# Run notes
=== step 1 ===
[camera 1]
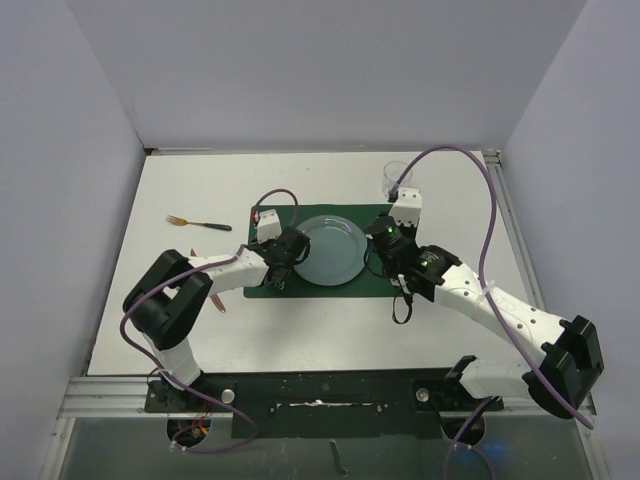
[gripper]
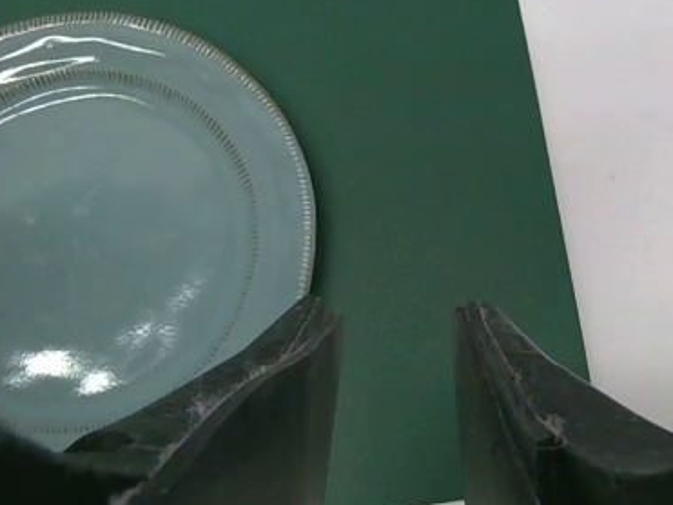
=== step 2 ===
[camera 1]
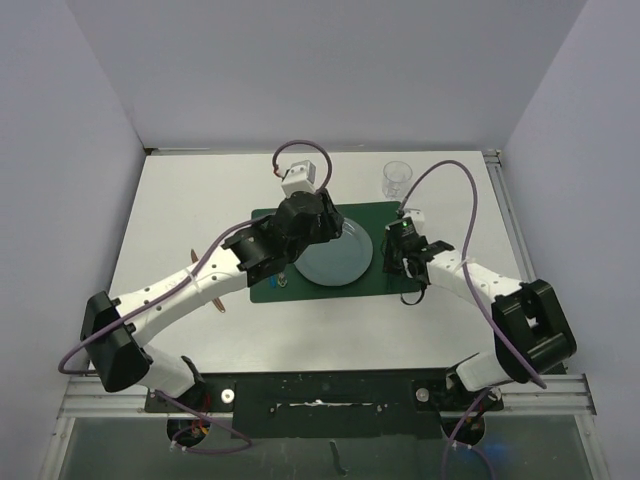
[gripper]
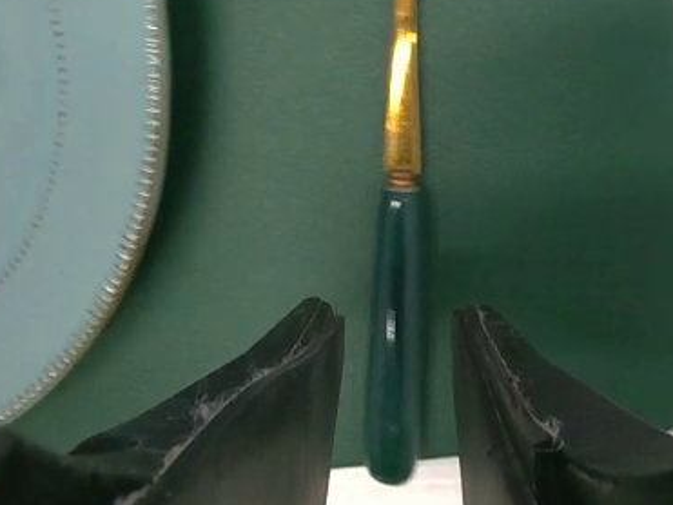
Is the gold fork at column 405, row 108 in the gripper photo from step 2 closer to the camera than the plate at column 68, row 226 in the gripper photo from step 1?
Yes.
